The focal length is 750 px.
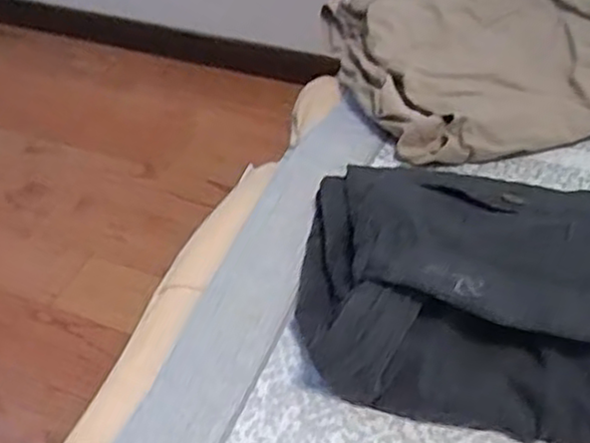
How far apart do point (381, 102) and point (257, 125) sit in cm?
96.7

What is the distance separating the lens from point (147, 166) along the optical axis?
1.475 metres

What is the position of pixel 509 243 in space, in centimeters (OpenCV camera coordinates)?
(13.0, 1.4, 45.2)

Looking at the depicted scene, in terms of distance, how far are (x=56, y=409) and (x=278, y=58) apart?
86.1 cm

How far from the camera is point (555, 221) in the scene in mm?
482

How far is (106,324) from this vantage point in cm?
121.7

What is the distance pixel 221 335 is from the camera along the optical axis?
1.593ft

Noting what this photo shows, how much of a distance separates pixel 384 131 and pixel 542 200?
144 mm

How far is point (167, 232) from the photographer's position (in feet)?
4.512

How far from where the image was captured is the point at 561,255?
1.464 ft

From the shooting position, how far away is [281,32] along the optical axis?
1.517 metres

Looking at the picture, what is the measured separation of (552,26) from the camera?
0.651m

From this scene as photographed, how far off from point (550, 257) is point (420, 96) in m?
0.221

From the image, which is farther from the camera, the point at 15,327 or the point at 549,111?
the point at 15,327

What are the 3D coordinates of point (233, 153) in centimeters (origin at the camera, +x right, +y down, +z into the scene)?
(-12.1, -13.5, 147.6)

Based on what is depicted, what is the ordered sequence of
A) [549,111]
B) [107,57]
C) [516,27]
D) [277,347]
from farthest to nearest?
[107,57], [516,27], [549,111], [277,347]

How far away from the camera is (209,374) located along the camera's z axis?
18.50 inches

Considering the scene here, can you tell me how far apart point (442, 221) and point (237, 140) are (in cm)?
108.2

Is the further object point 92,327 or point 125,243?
point 125,243

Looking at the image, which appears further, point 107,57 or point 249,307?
point 107,57

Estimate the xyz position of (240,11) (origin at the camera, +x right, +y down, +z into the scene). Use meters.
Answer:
(-0.111, -0.429, 1.529)

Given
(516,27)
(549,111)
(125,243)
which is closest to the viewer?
(549,111)

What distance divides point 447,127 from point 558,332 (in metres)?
0.215
